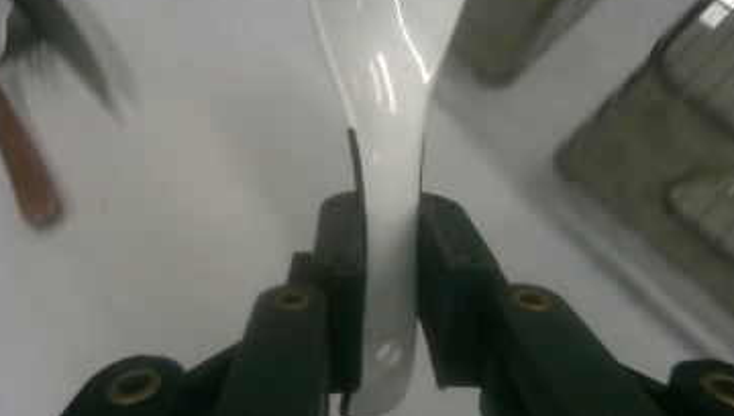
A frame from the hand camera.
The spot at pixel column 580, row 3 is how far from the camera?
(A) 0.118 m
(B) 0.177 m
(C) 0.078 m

(B)

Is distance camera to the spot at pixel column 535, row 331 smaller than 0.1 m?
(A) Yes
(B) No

(A)

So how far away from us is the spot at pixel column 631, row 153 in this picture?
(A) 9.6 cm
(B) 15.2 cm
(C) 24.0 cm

(B)

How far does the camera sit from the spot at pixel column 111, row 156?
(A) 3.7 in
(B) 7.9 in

(B)

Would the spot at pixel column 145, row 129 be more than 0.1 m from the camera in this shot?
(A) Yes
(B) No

(A)

